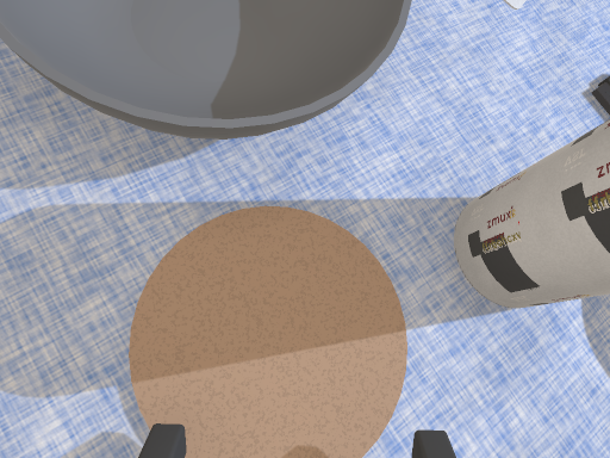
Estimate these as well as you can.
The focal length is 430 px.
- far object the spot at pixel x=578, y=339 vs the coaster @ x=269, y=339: the spot at pixel x=578, y=339
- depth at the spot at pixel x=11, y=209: 15.8 centimeters
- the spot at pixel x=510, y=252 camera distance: 15.7 centimeters
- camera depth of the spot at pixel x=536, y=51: 24.1 centimeters
